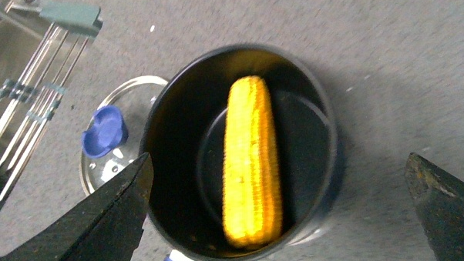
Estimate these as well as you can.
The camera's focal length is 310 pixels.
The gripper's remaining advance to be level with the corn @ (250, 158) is 12.3 cm.
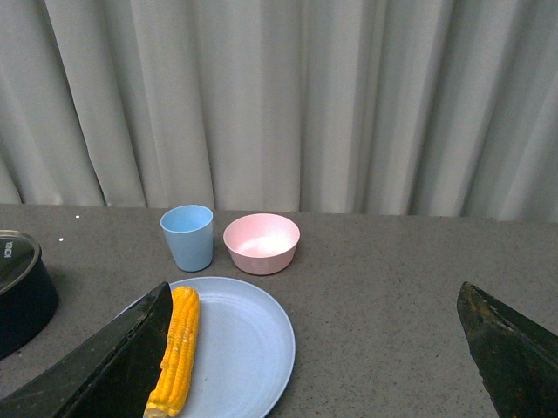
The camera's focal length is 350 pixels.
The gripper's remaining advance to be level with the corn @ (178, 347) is 16.7 cm.
